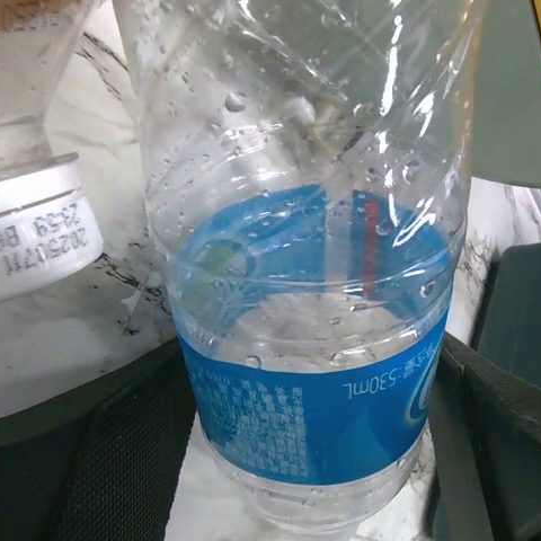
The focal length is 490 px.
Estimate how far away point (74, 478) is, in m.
0.073
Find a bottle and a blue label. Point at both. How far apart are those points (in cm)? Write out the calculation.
Bottle: pixel (303, 92), depth ~ 7.4 cm
Blue label: pixel (310, 428), depth ~ 9.6 cm
Gap in the image plane ~ 5.8 cm
Depth gap = 9.6 - 7.4 = 2.2 cm
Distance = sqrt(gap in the image plane**2 + depth gap**2) = sqrt(5.8**2 + 2.2**2) = 6.2 cm
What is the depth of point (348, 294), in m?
0.085
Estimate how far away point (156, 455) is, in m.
0.107
